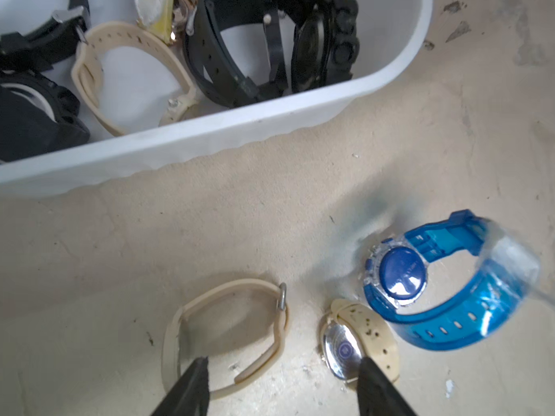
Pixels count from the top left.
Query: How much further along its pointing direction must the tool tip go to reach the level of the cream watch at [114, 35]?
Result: Only counting the approach direction, the cream watch at [114, 35] is forward of the fingertip plane by 11.1 centimeters.
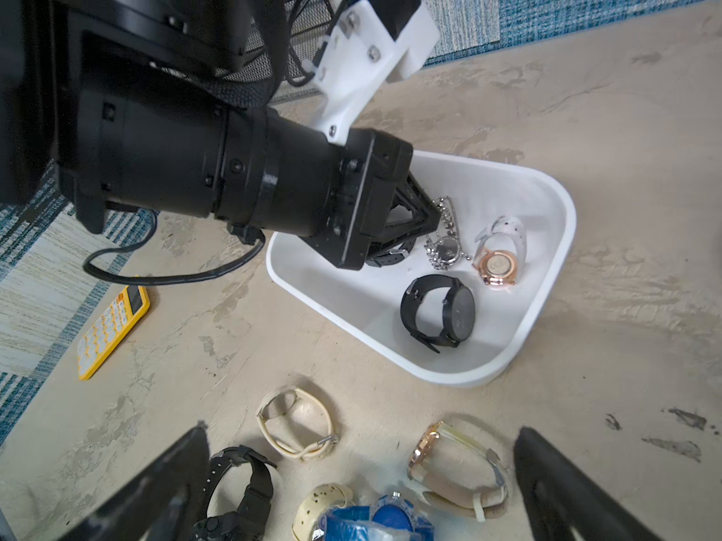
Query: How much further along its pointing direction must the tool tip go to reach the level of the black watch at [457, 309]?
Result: Only counting the approach direction, the black watch at [457, 309] is forward of the fingertip plane by 14.2 centimeters.
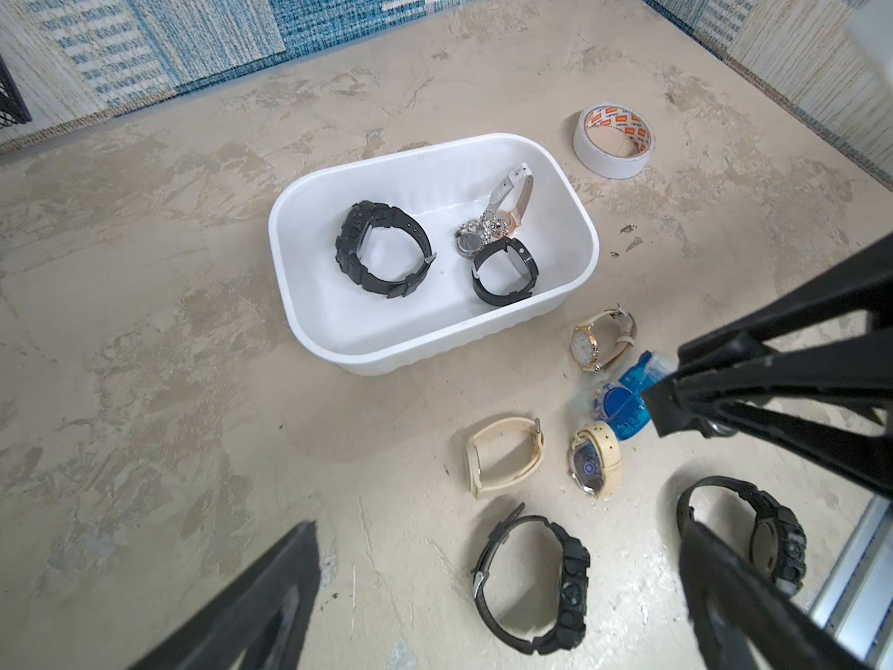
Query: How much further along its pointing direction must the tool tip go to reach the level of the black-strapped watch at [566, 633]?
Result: Only counting the approach direction, the black-strapped watch at [566, 633] is forward of the fingertip plane by 5.5 centimeters.
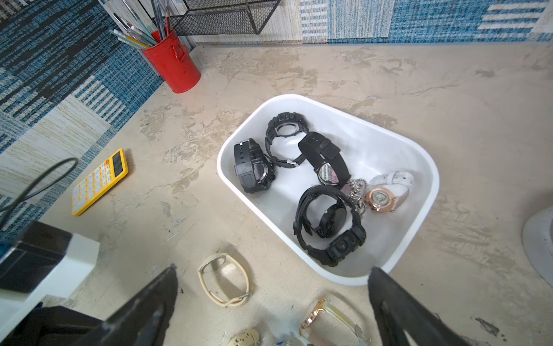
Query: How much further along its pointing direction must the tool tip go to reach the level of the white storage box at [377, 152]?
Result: Only counting the approach direction, the white storage box at [377, 152] is forward of the fingertip plane by 17.5 centimeters.
